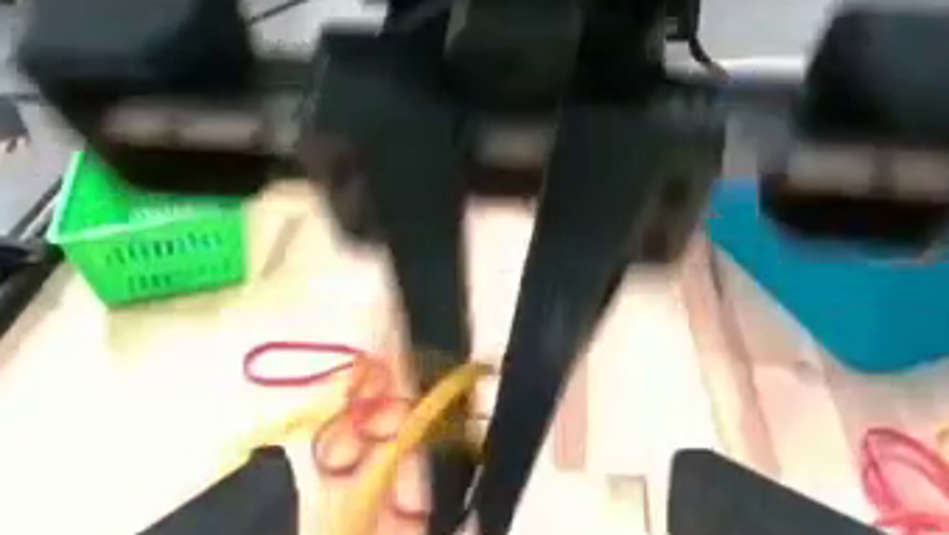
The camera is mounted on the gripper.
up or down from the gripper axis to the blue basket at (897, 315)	down
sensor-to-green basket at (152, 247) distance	516 mm
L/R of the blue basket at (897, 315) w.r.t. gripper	right
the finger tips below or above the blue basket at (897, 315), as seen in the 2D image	below
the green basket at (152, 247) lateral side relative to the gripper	left
